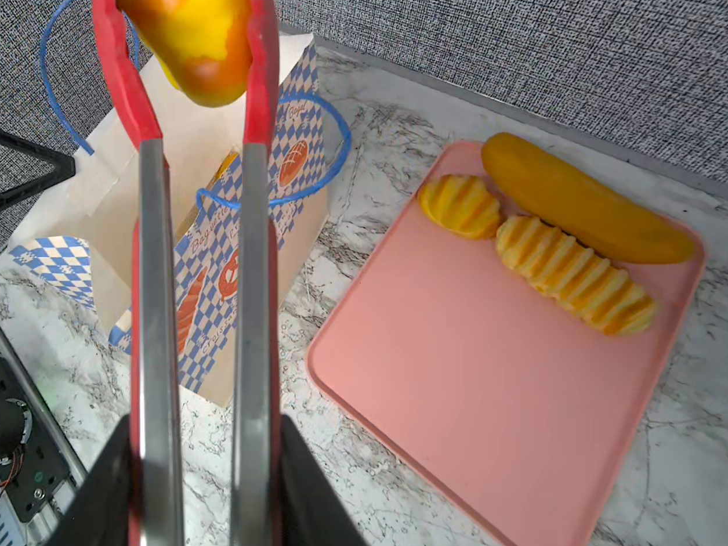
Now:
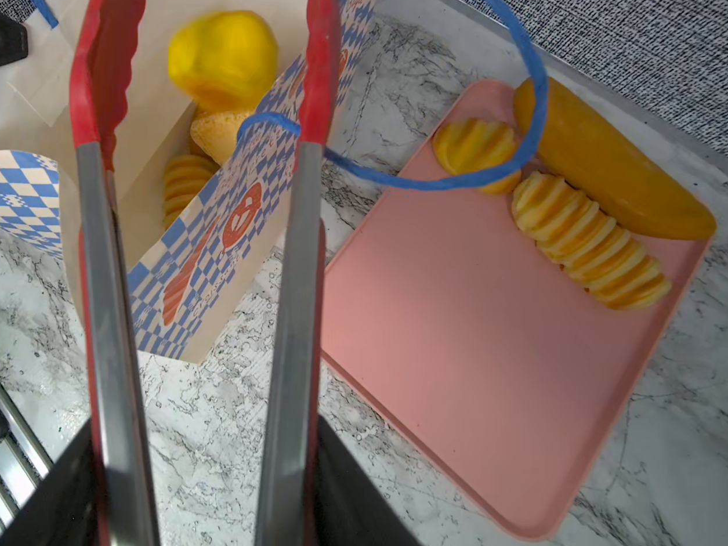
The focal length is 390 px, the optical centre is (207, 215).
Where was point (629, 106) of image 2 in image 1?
[607, 147]
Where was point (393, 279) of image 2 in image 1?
[392, 323]
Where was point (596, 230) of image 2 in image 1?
[572, 261]
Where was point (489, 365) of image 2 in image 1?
[492, 397]
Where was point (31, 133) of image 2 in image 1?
[76, 222]
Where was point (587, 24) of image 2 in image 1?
[547, 83]
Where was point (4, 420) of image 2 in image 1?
[66, 464]
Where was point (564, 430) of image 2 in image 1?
[578, 460]
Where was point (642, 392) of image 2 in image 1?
[659, 419]
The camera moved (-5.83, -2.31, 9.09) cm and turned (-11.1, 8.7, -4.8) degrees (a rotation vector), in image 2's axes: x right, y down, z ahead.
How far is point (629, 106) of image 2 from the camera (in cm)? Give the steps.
In image 1: (607, 147)
Lens distortion: small, but non-square pixels can throw off triangulation
Depth ≈ 46.9 cm
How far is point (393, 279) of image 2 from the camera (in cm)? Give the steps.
In image 1: (392, 323)
Lens distortion: small
Corrected for the turn = (392, 323) rotated by (11.1, -8.7, 4.8) degrees = (313, 252)
Parallax in x = 313 - 393 = -80 px
Pixels from centre = 313 - 207 = 106 px
Depth = (focal length × move right - pixels from centre × move ahead) / parallax = (390 × (-5.83) - 106 × 9.09) / (-80) = (-2273.7 - 963.54) / (-80) = -3237.24 / (-80) = 40.5 cm
